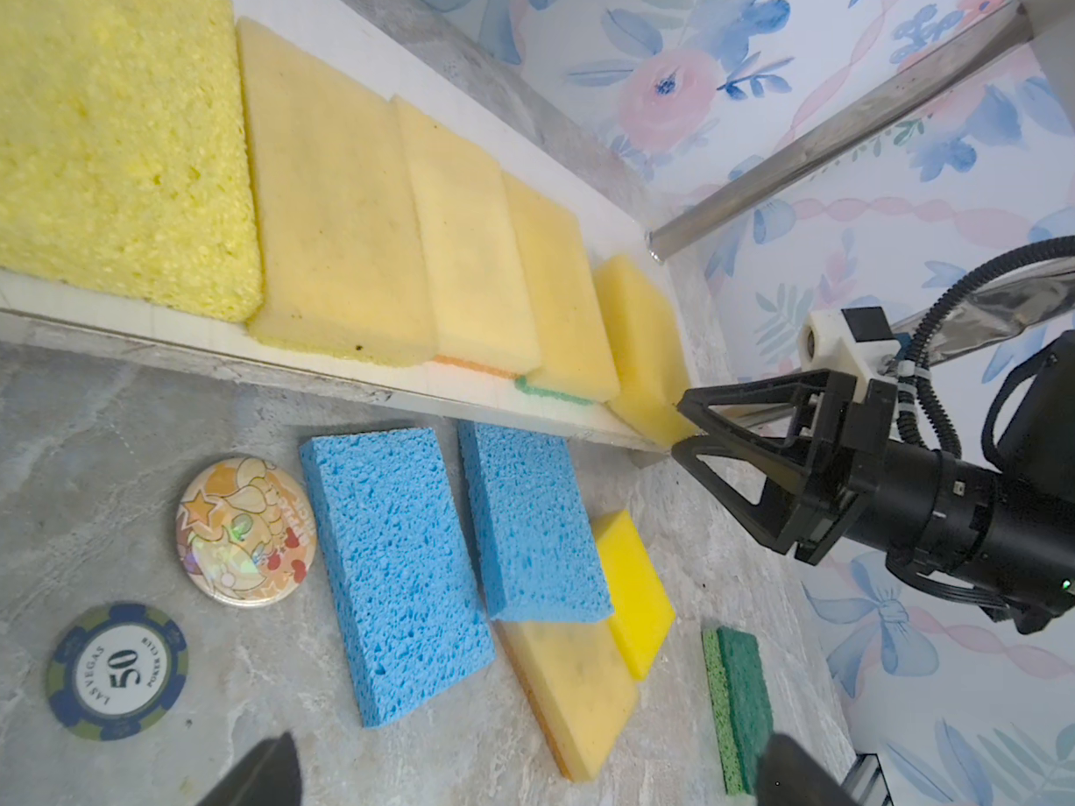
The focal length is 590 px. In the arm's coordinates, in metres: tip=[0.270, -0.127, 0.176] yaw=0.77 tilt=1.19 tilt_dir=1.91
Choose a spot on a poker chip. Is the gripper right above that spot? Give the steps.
Poker chip: at (116, 671)
Where the gripper would land: (153, 796)
Gap right in the picture ≈ -0.022 m
Gap up in the picture ≈ 0.033 m
Picture right, in the arm's axes = (cos(yaw), sin(yaw)) = (cos(0.77), sin(0.77)) = (0.718, 0.696)
Picture up, in the arm's axes = (-sin(yaw), cos(yaw)) = (-0.696, 0.718)
Move = gap right · picture right + gap up · picture up = -0.022 · (0.718, 0.696) + 0.033 · (-0.696, 0.718) = (-0.039, 0.008) m
Target = tip + move = (0.270, -0.127) + (-0.039, 0.008) = (0.231, -0.119) m
Distance to move = √((-0.039)² + 0.008²) = 0.040 m
Lined up (within 0.02 m)? 0.040 ≥ 0.02, so no
